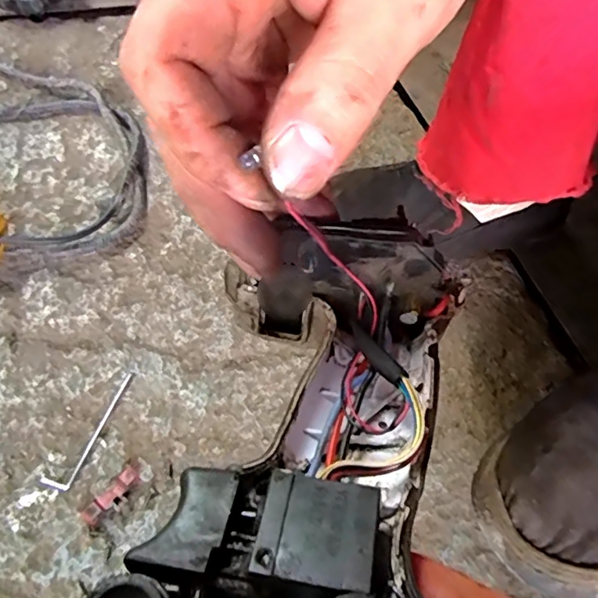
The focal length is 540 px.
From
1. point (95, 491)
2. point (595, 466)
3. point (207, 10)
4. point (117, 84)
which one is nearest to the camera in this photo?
point (207, 10)

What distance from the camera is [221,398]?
384 mm

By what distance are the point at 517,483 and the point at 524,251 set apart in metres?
0.244

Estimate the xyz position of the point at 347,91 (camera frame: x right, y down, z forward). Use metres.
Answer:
(0.012, -0.052, 0.134)

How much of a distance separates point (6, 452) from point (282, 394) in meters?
0.188

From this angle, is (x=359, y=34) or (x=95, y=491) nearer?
(x=359, y=34)

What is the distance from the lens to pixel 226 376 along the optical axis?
39.4cm

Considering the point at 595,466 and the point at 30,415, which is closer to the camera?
the point at 595,466

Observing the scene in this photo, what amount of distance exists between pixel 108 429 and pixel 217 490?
10.18 inches

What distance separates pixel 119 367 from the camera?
393mm

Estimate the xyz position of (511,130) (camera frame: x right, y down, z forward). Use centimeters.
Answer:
(10.2, -8.1, 25.9)

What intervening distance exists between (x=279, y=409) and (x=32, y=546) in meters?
0.173

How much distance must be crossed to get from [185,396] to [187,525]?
25.9cm

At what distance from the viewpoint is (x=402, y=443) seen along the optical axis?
0.164 meters

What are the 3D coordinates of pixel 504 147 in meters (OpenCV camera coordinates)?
(0.101, -0.075, 0.264)

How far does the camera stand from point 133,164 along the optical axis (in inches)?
18.86

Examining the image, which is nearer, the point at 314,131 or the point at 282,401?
the point at 314,131

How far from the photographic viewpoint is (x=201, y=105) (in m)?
0.133

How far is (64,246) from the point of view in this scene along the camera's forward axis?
1.402 feet

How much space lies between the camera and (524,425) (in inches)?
13.24

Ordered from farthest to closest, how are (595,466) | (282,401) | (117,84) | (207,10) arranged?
(117,84) → (282,401) → (595,466) → (207,10)

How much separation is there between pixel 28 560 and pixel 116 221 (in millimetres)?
265

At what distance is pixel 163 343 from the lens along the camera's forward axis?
0.407 m
